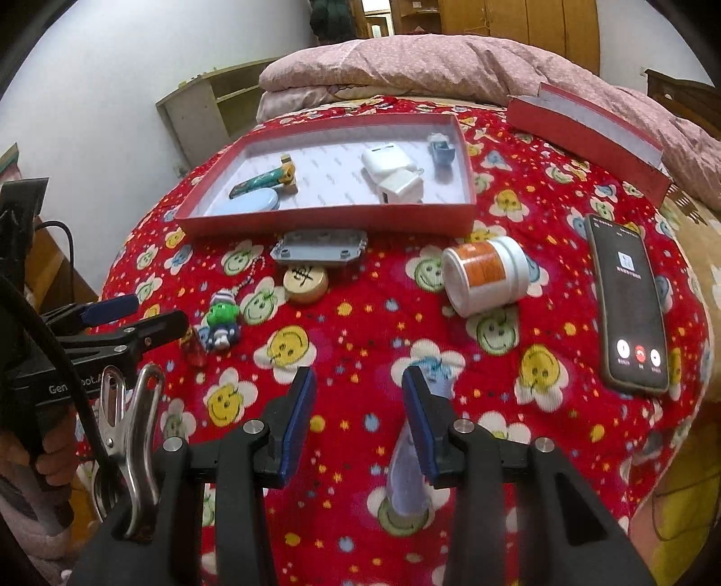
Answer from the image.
The camera is separated from the surface at (411,521) by 10.6 cm.
From where the picture was taken, the surface at (391,368) is about 15.5 cm away.
As the crow flies, the surface at (200,466) to the surface at (283,518) is 9.0 cm.
The straight-line distance between the surface at (535,182) and the surface at (198,407) is 34.9 cm.
